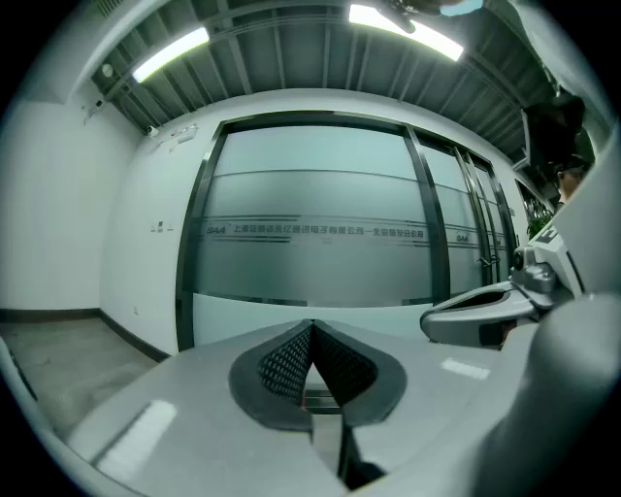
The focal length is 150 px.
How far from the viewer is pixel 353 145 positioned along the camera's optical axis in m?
1.201

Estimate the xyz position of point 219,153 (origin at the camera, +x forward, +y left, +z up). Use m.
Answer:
(1.251, 0.956, 0.993)

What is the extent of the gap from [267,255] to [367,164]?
1.149m

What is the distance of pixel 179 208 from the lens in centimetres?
107.3

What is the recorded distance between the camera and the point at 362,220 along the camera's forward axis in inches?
41.61

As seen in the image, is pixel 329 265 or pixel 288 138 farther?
pixel 288 138

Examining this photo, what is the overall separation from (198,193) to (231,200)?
1.083ft

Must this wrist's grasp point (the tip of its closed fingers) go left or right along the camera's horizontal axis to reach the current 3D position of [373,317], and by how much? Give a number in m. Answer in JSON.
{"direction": "right", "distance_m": 0.431}

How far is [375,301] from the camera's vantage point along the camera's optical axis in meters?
0.945

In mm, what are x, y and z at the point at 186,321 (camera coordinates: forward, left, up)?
(894, 990, -599)

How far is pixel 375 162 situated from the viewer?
1.156 meters

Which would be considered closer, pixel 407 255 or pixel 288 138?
pixel 407 255

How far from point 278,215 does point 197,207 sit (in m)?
0.753

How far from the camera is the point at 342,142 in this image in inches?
47.70

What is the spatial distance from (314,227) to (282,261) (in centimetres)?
33.7

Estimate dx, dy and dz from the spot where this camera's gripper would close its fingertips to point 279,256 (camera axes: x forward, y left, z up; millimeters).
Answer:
(917, 223, -13)

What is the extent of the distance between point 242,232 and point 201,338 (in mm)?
943

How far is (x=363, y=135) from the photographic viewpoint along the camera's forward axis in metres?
1.229

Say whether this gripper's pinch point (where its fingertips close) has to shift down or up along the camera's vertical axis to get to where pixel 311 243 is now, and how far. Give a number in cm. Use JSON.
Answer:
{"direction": "up", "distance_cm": 8.4}

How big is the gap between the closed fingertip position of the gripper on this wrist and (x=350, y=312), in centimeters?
95.1

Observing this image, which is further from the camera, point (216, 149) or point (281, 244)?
point (216, 149)

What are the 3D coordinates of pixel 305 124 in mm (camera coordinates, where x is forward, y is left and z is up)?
(1281, 52, 1299)

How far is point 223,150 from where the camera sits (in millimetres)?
1263

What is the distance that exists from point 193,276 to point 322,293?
3.452 ft

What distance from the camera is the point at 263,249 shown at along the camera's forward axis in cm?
104.1
